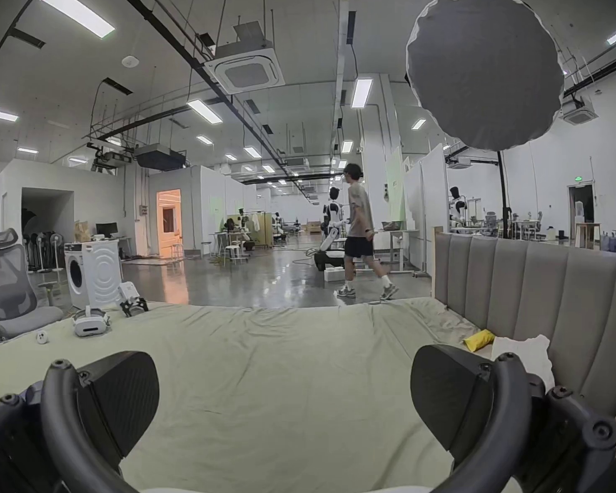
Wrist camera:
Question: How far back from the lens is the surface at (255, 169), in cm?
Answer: 761.1 centimetres.

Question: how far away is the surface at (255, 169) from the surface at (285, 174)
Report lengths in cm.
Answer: 106.2 centimetres.

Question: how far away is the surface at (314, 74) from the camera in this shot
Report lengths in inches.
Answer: 214.3 inches.

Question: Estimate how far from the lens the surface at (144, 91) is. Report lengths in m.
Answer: 4.802 metres.

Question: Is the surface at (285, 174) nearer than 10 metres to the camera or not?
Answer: Yep.

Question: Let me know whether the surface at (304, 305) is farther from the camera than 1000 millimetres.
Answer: Yep.

